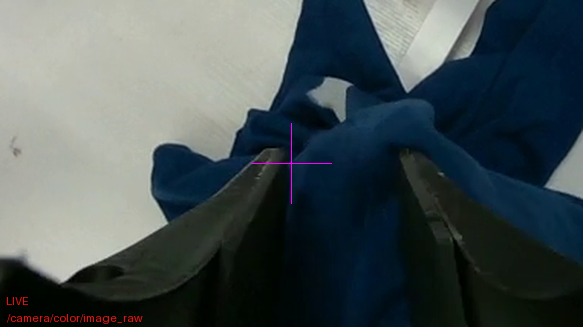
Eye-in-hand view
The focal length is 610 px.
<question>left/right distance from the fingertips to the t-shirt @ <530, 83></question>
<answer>130 millimetres right</answer>
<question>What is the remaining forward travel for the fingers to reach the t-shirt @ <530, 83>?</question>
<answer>190 millimetres</answer>
